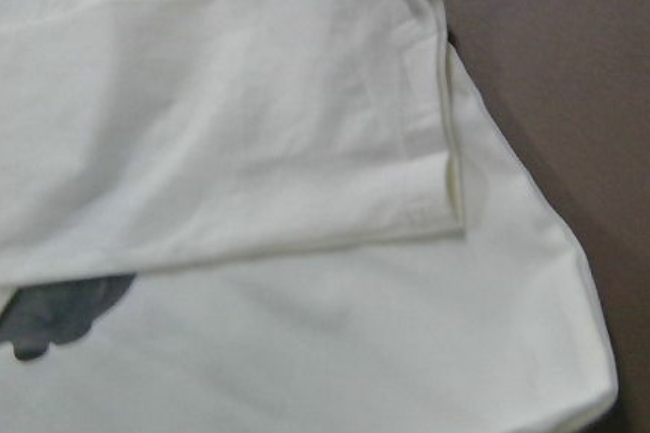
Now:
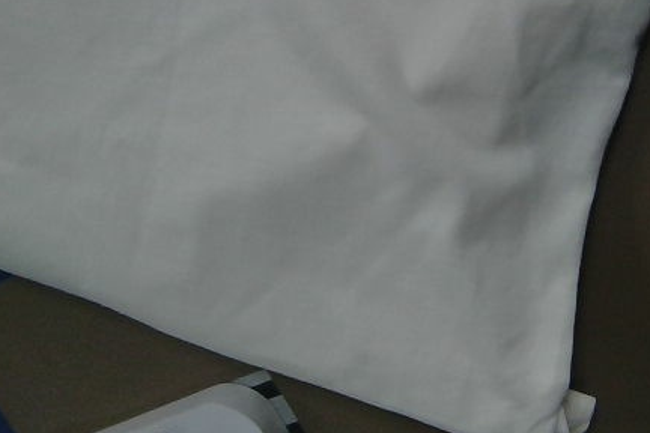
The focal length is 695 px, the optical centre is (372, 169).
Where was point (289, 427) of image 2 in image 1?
out of view
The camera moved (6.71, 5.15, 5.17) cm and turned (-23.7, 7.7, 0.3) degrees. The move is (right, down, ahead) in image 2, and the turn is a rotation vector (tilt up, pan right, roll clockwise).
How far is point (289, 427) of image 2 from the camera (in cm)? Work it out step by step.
In image 1: out of view, so can't triangulate
Depth ≈ 26.3 cm
